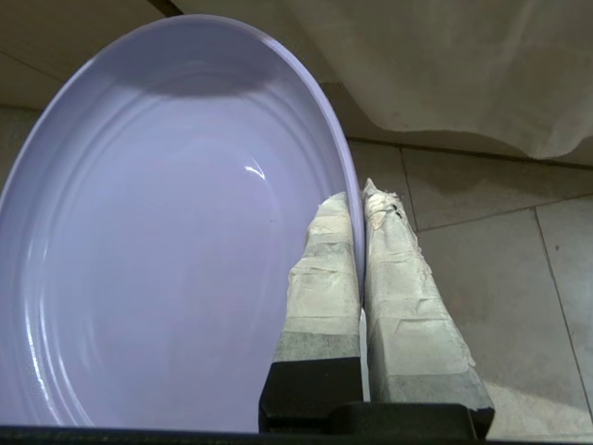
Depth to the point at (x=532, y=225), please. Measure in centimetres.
59.9
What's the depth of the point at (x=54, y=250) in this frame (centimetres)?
21.1
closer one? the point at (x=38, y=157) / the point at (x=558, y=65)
point at (x=38, y=157)
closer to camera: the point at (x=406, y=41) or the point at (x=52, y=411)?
point at (x=52, y=411)
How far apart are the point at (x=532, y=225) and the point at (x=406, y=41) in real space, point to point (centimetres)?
42.2
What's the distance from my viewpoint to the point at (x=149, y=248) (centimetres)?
19.2
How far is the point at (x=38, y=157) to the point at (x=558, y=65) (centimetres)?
35.6
